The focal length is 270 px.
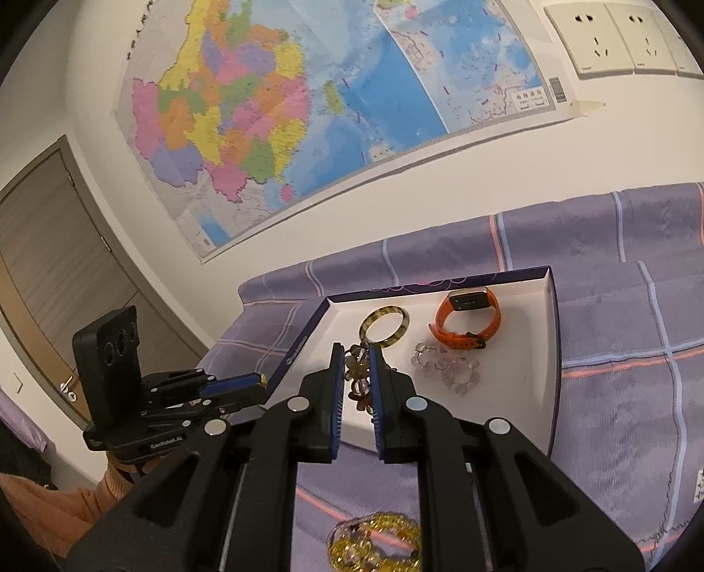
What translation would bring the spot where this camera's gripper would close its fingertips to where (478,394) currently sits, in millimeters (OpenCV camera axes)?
(100, 54, 63)

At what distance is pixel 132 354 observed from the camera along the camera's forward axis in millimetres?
176

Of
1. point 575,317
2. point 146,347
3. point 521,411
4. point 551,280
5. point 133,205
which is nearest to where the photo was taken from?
point 521,411

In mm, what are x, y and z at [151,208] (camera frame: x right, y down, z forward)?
(-715, -265, 728)

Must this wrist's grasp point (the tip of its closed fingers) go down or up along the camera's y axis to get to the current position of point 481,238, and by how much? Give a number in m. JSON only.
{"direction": "up", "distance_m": 0.093}

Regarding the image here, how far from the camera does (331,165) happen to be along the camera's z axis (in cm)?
36.1

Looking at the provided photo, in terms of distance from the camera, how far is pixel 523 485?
0.038 m

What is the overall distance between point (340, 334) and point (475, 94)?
1.116ft

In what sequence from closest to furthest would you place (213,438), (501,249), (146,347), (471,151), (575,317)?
(213,438) < (575,317) < (471,151) < (501,249) < (146,347)

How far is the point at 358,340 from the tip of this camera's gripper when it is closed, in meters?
0.201

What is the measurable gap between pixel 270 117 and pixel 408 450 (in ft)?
1.398

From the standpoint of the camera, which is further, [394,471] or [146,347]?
[146,347]

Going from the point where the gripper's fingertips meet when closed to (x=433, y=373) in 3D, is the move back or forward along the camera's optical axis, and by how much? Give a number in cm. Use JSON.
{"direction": "forward", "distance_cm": 10.4}

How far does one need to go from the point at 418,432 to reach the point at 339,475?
0.608 ft

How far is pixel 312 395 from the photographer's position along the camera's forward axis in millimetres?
84

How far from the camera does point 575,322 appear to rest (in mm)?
178

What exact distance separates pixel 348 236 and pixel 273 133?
0.211 metres

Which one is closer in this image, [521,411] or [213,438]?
[213,438]

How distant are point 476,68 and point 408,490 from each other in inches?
15.52

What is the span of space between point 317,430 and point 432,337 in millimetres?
220

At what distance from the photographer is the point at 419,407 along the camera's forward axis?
7.2cm

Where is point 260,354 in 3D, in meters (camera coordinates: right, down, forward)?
(-0.157, 0.119, 0.424)

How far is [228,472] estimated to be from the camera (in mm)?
51

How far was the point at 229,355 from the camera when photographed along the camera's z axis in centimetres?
47.5

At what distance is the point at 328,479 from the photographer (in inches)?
7.75

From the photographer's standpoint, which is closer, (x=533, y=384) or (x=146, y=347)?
(x=533, y=384)

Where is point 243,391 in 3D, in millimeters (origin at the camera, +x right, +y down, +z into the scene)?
(-89, 87, 193)
